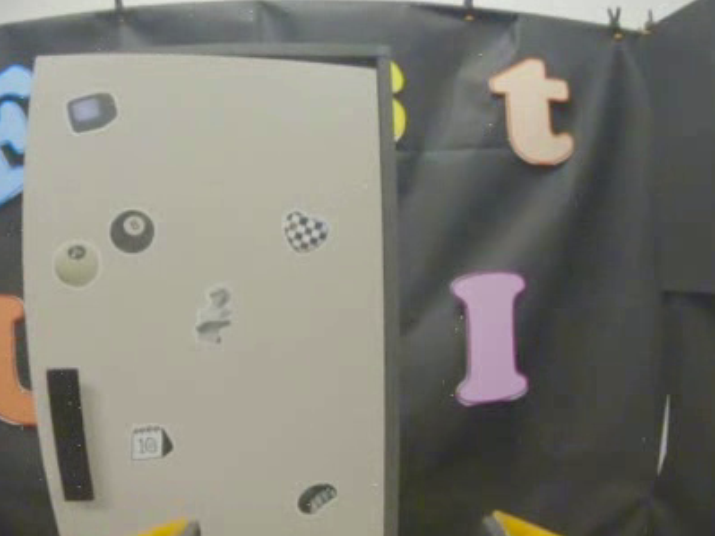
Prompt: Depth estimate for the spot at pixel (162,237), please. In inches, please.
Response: 20.9

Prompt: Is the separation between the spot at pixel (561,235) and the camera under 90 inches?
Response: Yes

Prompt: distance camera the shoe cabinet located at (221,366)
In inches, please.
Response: 21.6

